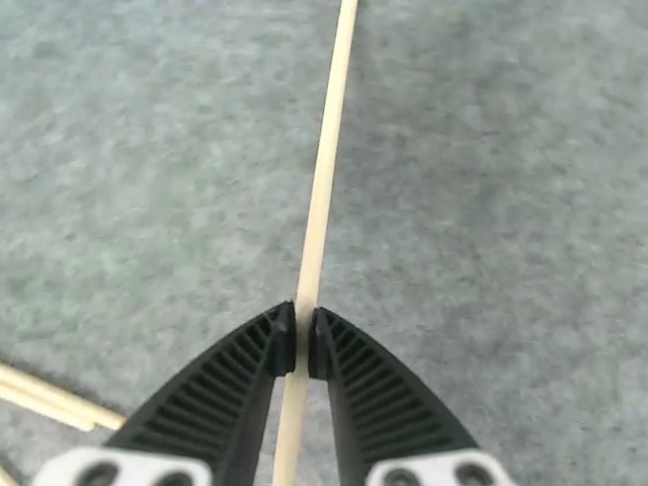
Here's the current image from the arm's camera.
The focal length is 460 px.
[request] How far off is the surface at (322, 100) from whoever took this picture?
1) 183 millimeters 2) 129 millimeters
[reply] 1)
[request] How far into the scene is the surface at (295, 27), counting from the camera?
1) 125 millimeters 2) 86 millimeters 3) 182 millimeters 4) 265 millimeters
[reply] 3)
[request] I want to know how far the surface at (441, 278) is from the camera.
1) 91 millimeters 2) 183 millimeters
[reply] 2)
